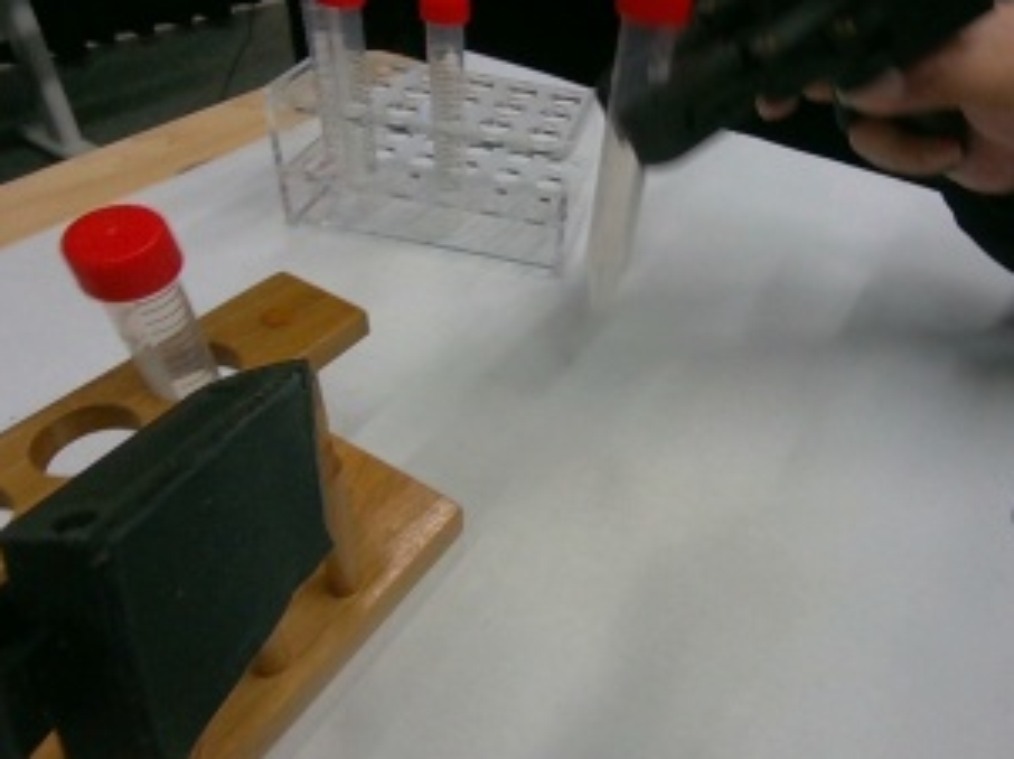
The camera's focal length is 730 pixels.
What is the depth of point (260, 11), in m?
2.356
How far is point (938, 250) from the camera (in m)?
0.451
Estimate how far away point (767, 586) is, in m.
0.259
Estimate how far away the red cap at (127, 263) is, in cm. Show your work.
Actual size ≈ 2.1 cm
Endpoints: (101, 210), (143, 294)
Apparent size = √((143 − 101)² + (294 − 210)²) = 94 px
Distance from the camera = focal length × actual size / apparent size = 730 × 2.1 / 94 = 16.3 cm
